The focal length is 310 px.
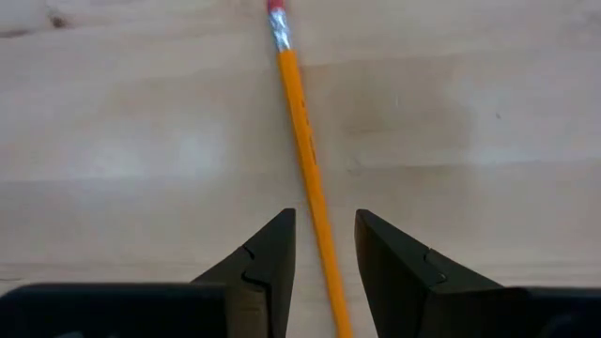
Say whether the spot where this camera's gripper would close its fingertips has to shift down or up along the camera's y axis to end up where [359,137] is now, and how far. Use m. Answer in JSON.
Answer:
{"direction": "up", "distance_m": 0.034}

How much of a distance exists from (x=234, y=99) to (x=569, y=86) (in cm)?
13.5

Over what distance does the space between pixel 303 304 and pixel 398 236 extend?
92 millimetres

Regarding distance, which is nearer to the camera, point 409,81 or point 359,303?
point 409,81

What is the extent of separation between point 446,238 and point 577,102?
2.93 inches

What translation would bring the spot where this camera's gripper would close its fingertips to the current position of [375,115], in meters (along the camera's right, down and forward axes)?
(0.020, -0.042, 0.018)

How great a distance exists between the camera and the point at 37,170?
15.2cm

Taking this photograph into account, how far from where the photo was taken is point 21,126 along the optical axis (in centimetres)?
14.6

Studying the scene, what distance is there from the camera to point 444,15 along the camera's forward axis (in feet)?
0.379

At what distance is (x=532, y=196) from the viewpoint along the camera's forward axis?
5.11 inches

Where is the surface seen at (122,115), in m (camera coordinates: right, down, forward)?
(-0.083, -0.026, 0.139)

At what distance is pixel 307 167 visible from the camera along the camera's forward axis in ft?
0.444

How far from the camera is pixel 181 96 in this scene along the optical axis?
0.134 m

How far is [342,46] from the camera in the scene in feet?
0.401

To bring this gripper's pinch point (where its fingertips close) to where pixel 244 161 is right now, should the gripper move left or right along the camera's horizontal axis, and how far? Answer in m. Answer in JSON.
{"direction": "left", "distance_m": 0.037}

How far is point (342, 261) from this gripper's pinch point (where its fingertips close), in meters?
0.046

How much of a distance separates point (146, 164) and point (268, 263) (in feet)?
0.345

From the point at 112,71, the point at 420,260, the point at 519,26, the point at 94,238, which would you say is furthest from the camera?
the point at 94,238

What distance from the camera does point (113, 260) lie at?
161 mm

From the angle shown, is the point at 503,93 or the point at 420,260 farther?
the point at 503,93

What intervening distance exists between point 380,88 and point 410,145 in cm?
2.7

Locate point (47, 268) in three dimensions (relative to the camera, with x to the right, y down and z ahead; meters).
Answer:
(-0.142, 0.054, 0.167)

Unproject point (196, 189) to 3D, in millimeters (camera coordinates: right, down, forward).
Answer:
(-51, 8, 145)

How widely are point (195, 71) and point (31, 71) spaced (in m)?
0.079

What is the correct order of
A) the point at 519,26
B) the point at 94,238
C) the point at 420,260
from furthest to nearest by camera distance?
the point at 94,238 → the point at 519,26 → the point at 420,260

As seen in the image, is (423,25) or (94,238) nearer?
(423,25)

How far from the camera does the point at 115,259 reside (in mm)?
161
